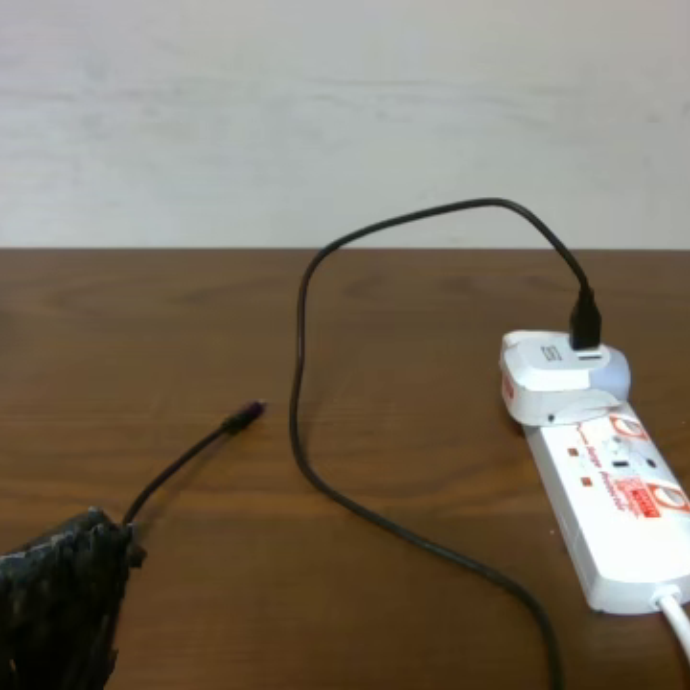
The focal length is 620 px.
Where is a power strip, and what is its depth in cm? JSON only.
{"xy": [641, 545], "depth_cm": 27.4}
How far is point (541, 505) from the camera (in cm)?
32.5
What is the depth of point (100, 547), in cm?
8.5
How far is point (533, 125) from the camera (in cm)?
55.6
